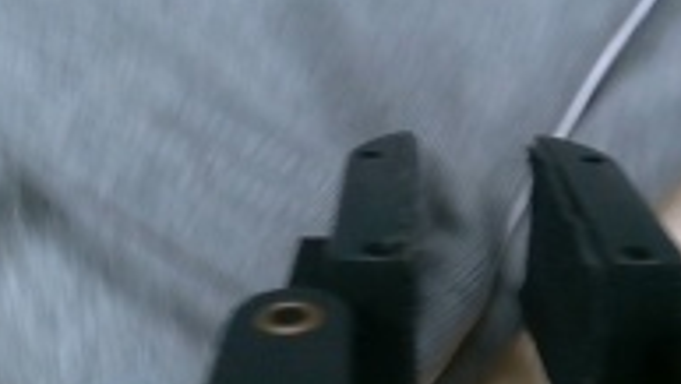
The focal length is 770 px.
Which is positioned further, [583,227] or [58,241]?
[58,241]

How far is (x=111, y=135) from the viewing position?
0.410 ft

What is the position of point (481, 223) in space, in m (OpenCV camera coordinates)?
(0.020, 0.004, 0.107)

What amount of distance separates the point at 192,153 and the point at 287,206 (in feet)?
0.062

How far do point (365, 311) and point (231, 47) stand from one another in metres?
0.072

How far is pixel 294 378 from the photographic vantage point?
0.063 m

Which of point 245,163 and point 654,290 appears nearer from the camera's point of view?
point 654,290

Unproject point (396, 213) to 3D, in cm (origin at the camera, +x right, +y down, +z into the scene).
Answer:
(0.6, 0.2, 8.2)

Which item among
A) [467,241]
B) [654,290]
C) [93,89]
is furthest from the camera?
[93,89]

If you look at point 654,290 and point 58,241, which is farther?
point 58,241

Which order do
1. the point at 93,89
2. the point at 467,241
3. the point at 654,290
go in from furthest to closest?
the point at 93,89, the point at 467,241, the point at 654,290

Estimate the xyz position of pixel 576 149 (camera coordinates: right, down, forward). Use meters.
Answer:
(0.029, -0.005, 0.093)

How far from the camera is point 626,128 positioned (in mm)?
114

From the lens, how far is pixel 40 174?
0.399ft

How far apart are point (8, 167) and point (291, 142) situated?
0.044m

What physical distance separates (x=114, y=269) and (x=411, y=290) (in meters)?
0.053

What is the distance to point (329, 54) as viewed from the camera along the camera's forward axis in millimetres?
127

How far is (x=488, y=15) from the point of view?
0.127 meters

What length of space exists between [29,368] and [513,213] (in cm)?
6.8

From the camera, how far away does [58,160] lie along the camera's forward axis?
0.123 m

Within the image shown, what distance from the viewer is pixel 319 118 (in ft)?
0.401

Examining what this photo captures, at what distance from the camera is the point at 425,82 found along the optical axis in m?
0.121

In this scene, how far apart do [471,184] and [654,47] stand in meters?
0.041
